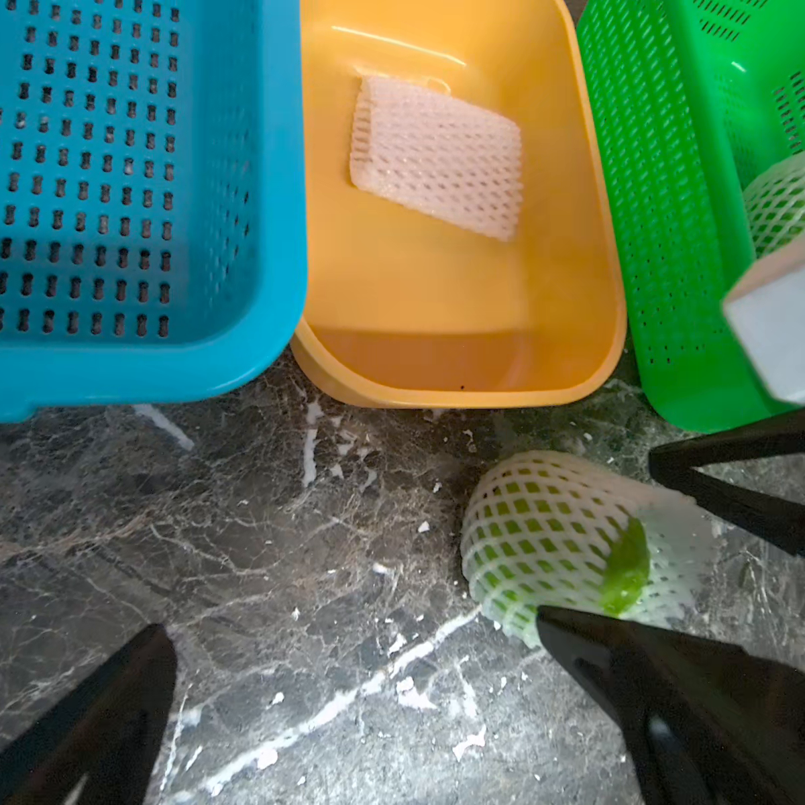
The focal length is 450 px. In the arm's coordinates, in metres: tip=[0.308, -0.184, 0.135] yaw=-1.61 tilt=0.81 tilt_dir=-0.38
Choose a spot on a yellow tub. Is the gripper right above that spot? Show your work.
Yellow tub: at (447, 316)
Spot straight below the gripper: (300, 585)
Error right in the image ≈ 0.074 m
Error up in the image ≈ 0.131 m
Image right, in the arm's axes = (cos(yaw), sin(yaw)) = (cos(-1.61), sin(-1.61)) = (-0.039, -0.999)
Image up, in the arm's axes = (-sin(yaw), cos(yaw)) = (0.999, -0.039)
Move = error right × image right + error up × image up = 0.074 × (-0.039, -0.999) + 0.131 × (0.999, -0.039) = (0.128, -0.079) m
Goal = tip + move = (0.308, -0.184) + (0.128, -0.079) = (0.436, -0.263) m
Length of the move = √(0.128² + (-0.079)²) = 0.150 m
Lined up (within 0.02 m)? 0.150 ≥ 0.02, so no
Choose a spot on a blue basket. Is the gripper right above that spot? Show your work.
Blue basket: at (31, 186)
Spot straight below the gripper: (300, 585)
Error right in the image ≈ -0.129 m
Error up in the image ≈ 0.162 m
Image right, in the arm's axes = (cos(yaw), sin(yaw)) = (cos(-1.61), sin(-1.61)) = (-0.039, -0.999)
Image up, in the arm's axes = (-sin(yaw), cos(yaw)) = (0.999, -0.039)
Move = error right × image right + error up × image up = -0.129 × (-0.039, -0.999) + 0.162 × (0.999, -0.039) = (0.167, 0.123) m
Goal = tip + move = (0.308, -0.184) + (0.167, 0.123) = (0.475, -0.061) m
Length of the move = √(0.167² + 0.123²) = 0.207 m
Lined up (within 0.02 m)? 0.207 ≥ 0.02, so no
